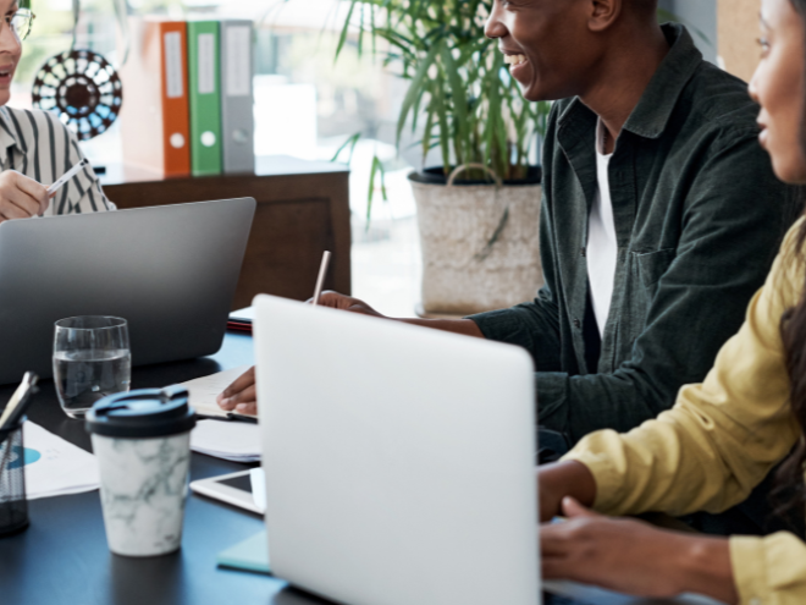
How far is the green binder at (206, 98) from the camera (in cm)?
266.4
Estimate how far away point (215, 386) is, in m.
1.29
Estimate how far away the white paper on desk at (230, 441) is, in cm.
111.2
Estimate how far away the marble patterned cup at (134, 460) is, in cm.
85.1
